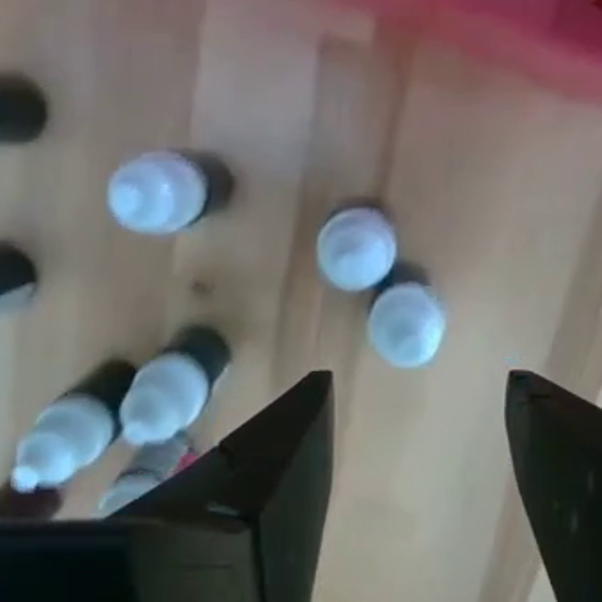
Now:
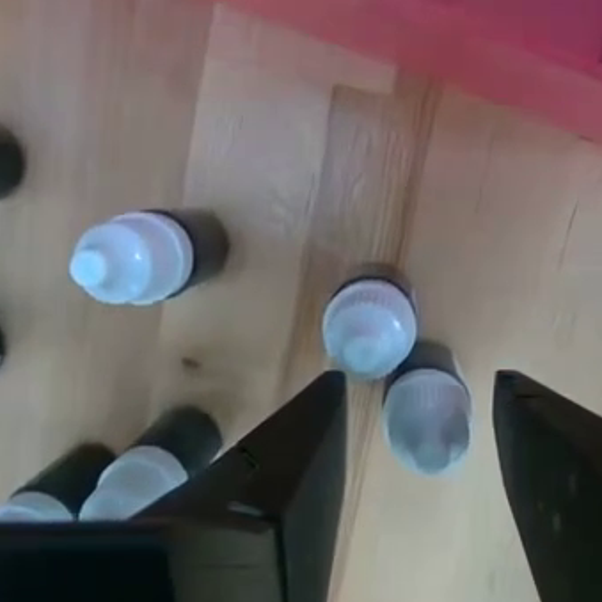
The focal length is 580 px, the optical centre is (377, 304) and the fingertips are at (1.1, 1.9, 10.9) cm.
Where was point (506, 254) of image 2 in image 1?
[476, 187]
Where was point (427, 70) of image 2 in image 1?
[403, 21]
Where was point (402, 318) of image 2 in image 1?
[384, 243]
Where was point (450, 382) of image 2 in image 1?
[427, 294]
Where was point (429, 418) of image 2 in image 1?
[409, 319]
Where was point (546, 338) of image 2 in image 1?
[509, 260]
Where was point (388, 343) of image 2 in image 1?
[372, 262]
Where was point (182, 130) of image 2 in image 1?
[187, 79]
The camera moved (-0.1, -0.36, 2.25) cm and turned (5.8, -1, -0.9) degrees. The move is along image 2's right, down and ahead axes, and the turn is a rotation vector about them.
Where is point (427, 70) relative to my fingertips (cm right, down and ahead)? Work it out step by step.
Match in image 1: (403, 21)
Lens distortion: small
With the camera's turn undone = (403, 21) rotated by (-5.8, 1, 0.9) degrees = (416, 91)
Parallax in y = 91 - 70 = 21 px
Pixels from centre = 91 - 304 = -213 px
Depth = (focal length · move down - pixels from centre · move ahead) / parallax = (580 · (-0.36) - (-213) · 2.25) / 21 = (-208.8 - (-479.25)) / 21 = 270.45 / 21 = 12.9 cm
Right of the camera = (x - centre x) · depth / focal length = (427 - 377) · 12.9 / 580 = 1.1 cm
Down from the camera = (y - centre y) · depth / focal length = (70 - 304) · 12.9 / 580 = -5.2 cm
Offset = (right, down, depth) - fingertips = (1.1, -5.2, 12.9) - (1.1, 1.9, 10.9) = (0.0, -7.1, 2.0) cm
Would closing now pinch that exact spot? no
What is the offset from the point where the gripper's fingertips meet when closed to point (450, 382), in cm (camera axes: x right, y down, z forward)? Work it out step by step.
Match in image 1: (427, 294)
Lens distortion: small
With the camera's turn undone = (427, 294) rotated by (-5.8, 1, 0.9) degrees = (437, 354)
Parallax in y = 354 - 382 = -28 px
Pixels from centre = 354 - 304 = 50 px
Depth = (focal length · move down - pixels from centre · move ahead) / parallax = (580 · (-0.36) - 50 · 2.25) / (-28) = (-208.8 - 112.5) / (-28) = -321.3 / (-28) = 11.5 cm
Right of the camera = (x - centre x) · depth / focal length = (450 - 377) · 11.5 / 580 = 1.4 cm
Down from the camera = (y - centre y) · depth / focal length = (382 - 304) · 11.5 / 580 = 1.5 cm
Offset = (right, down, depth) - fingertips = (1.4, 1.5, 11.5) - (1.1, 1.9, 10.9) = (0.3, -0.4, 0.6) cm
Would closing now pinch that exact spot? maybe
